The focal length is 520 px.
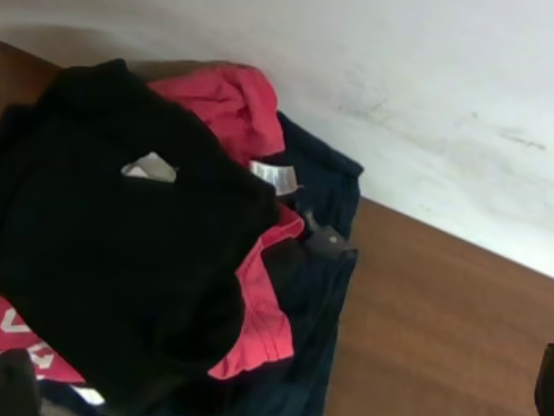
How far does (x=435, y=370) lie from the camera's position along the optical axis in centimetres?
48.3

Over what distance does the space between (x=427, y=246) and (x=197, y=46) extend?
303 millimetres

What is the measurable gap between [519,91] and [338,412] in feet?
0.988

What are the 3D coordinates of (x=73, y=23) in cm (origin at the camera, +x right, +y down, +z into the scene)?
(-18.6, -17.0, 47.1)

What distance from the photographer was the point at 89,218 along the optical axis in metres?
0.316

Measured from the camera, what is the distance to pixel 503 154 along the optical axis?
16.24 inches

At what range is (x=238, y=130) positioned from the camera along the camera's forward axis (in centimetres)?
43.0

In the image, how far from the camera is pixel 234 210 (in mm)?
342

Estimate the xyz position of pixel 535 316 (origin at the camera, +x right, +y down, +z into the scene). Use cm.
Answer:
(26.6, 11.2, 52.4)

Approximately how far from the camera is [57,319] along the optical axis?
0.308m

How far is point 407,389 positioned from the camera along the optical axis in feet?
1.546

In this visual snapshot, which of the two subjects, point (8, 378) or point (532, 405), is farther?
point (532, 405)

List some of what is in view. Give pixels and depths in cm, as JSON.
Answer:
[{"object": "navy garment", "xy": [323, 278], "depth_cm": 41.5}, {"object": "red shirt", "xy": [219, 105], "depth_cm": 41.9}]

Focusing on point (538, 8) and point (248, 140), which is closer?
point (538, 8)

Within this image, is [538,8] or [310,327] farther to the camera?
[310,327]

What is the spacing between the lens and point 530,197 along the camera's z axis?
17.62 inches

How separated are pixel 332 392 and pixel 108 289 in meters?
0.241

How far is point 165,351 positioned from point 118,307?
0.125ft
